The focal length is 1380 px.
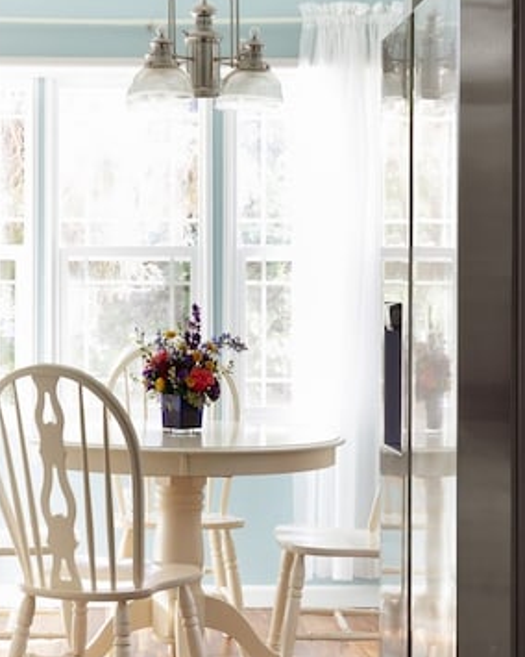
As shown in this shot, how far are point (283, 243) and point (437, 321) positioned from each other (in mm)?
3169

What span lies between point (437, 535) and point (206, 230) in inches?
127

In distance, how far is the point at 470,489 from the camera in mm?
2527

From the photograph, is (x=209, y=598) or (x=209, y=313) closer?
(x=209, y=598)

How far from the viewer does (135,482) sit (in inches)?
143

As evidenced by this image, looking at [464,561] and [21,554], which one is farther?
[21,554]

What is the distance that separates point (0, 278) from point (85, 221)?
43cm

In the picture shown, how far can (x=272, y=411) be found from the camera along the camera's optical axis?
18.8 feet

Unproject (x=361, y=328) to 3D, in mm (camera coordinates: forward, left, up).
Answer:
(5633, -397, 1)

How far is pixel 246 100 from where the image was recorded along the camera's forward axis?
4.51 meters

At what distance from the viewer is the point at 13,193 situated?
574cm

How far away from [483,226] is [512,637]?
73cm

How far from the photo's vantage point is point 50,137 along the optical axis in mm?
5715

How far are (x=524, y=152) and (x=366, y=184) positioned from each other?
10.5 ft

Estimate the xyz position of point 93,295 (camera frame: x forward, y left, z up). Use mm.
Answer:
(5775, 714, 140)

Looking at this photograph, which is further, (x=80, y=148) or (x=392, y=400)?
(x=80, y=148)

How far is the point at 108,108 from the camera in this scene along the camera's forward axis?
5.74 meters

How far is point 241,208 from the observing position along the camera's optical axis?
5786 millimetres

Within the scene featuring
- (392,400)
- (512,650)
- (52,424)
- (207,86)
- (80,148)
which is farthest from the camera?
(80,148)

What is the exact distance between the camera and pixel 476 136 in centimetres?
253

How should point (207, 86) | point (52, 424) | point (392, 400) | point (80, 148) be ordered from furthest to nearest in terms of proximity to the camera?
point (80, 148) > point (207, 86) > point (52, 424) > point (392, 400)

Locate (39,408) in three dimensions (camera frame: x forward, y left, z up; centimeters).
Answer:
(367, 60, -21)

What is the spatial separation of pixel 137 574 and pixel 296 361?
7.04ft
